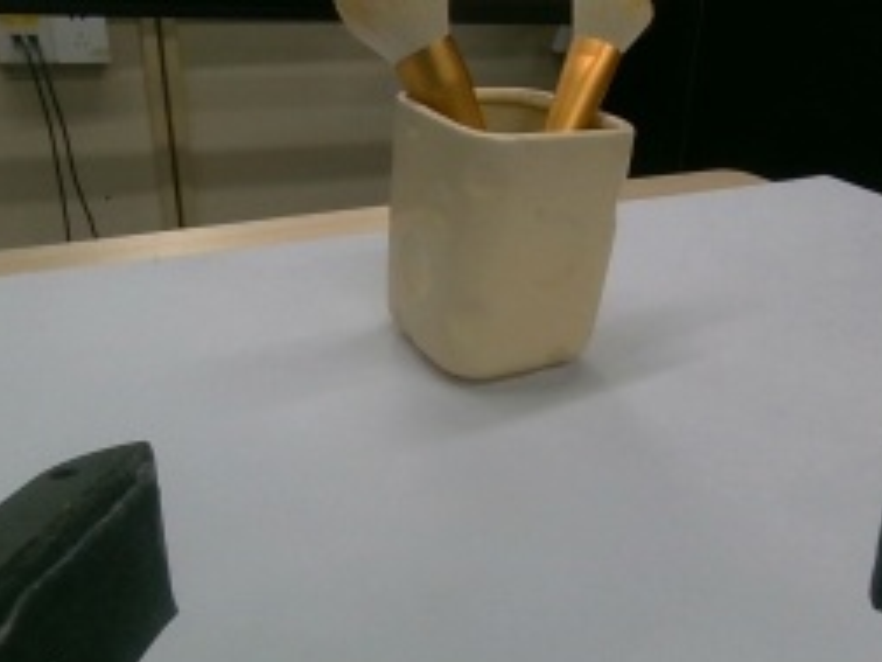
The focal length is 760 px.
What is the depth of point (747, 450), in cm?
31.4
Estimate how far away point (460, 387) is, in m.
0.337
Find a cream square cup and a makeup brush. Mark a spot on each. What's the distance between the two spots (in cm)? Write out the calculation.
Cream square cup: at (502, 201), depth ≈ 28.8 cm
Makeup brush: at (582, 82), depth ≈ 31.3 cm
Gap across the image ≈ 6.7 cm
Depth gap = 31.3 - 28.8 = 2.5 cm
Total distance = √(gap across the image² + depth gap²) = √(6.7² + 2.5²) = 7.2 cm
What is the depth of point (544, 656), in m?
0.218
